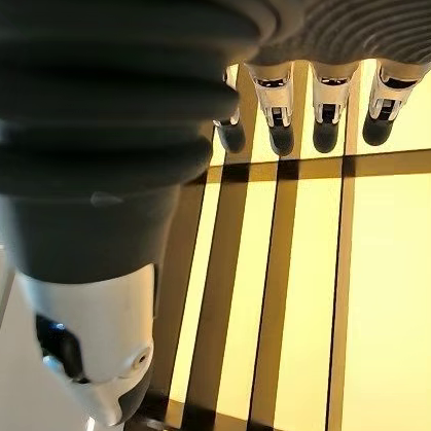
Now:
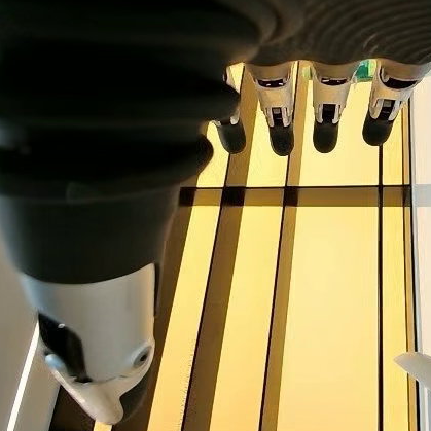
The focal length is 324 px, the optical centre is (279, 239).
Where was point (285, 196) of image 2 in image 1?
[343, 167]
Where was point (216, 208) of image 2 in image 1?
[272, 183]
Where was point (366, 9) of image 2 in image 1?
on the gripper
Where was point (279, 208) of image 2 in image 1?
[337, 179]
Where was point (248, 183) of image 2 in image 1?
[303, 156]
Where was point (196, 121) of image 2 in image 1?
on the gripper
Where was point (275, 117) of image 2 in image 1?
on the gripper
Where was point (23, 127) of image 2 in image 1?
on the gripper
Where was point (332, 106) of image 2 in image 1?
on the gripper
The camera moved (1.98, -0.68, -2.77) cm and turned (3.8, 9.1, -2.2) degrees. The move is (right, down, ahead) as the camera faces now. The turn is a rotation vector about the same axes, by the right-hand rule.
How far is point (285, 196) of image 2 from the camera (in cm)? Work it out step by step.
In image 1: (343, 167)
Lens distortion: small
Corrected for the turn = (343, 167) rotated by (-3.8, -9.1, 2.2) degrees = (292, 192)
Parallax in x = 292 − 285 = 7 px, too small to triangulate
Depth by eye ≈ 88.1 cm
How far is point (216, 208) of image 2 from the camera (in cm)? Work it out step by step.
In image 1: (272, 183)
Lens distortion: small
Corrected for the turn = (272, 183) rotated by (-3.8, -9.1, 2.2) degrees = (222, 203)
Parallax in x = 222 − 216 = 6 px, too small to triangulate
Depth by eye ≈ 91.1 cm
